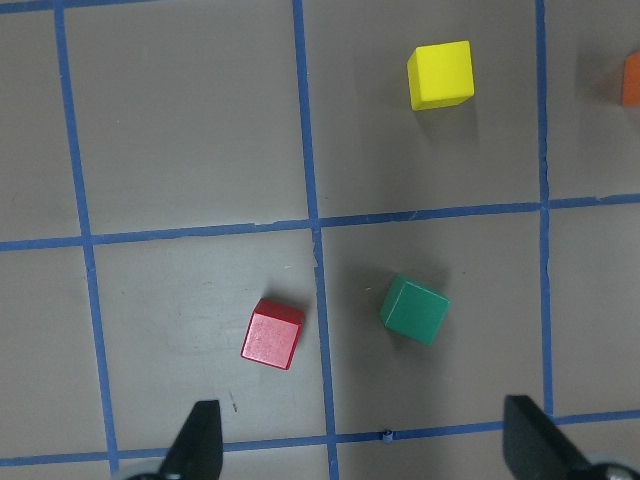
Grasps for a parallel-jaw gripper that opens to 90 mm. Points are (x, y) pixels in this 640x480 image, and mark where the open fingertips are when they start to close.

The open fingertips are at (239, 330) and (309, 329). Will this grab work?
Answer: Yes

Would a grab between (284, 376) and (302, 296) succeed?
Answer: Yes

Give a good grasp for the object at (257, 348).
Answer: [[240, 321], [307, 341]]

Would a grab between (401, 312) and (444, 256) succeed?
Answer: No

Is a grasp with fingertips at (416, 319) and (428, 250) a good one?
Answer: No

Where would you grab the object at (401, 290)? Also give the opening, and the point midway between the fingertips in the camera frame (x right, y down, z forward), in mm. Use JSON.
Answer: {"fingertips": [[369, 295], [449, 321]], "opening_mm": 86, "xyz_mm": [89, 68, 474]}

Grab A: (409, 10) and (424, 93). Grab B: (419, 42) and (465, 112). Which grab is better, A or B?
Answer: B

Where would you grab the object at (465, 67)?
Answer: [[396, 63], [475, 97]]

